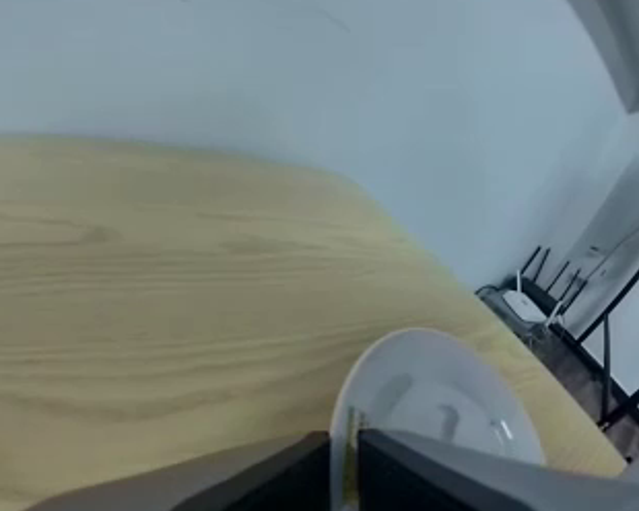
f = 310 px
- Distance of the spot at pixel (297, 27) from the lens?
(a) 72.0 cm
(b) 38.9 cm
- b
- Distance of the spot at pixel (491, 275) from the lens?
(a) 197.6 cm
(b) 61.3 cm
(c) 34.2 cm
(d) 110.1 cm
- d
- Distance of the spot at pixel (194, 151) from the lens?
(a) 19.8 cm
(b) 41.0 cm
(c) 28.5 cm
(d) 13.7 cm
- b
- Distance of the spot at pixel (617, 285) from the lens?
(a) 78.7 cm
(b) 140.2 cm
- b
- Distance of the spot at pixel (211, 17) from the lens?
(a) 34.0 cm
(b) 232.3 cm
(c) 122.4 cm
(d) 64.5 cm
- a
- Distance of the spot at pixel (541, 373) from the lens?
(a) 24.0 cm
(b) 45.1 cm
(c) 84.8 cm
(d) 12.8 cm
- a
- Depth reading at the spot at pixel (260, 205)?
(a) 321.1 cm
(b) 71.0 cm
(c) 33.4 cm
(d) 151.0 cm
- c
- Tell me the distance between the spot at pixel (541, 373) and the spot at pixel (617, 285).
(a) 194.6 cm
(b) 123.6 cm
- a
